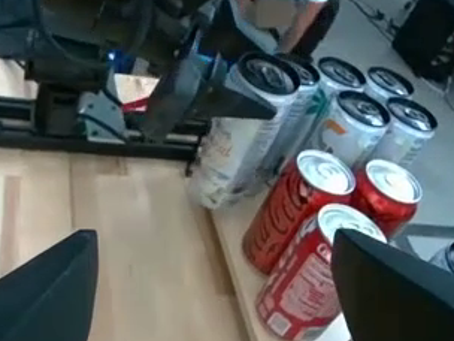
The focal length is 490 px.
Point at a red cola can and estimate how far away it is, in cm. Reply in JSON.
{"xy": [314, 184], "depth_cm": 40.2}
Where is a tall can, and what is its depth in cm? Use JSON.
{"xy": [411, 130], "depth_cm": 46.1}
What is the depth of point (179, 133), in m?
0.668
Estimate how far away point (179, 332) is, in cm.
45.8
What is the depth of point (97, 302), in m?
0.457
